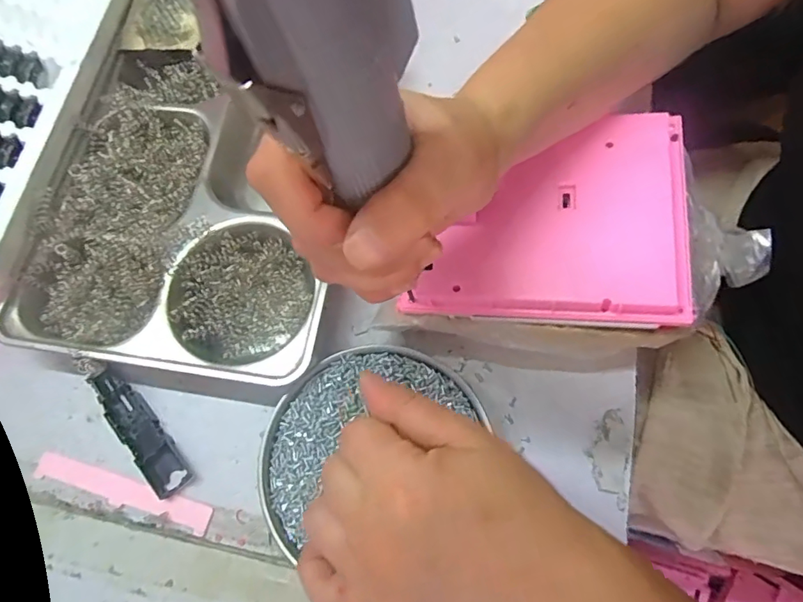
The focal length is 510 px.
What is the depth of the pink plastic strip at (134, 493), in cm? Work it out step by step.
Opposite edges: (38, 461), (209, 522)
Actual span ~ 11.6 cm
Span in pixels = sqrt((209 - 38)**2 + (522 - 461)**2) = 182 px
Distance = focal length * actual span / span in pixels = 510 * 11.6 / 182 = 32.5 cm
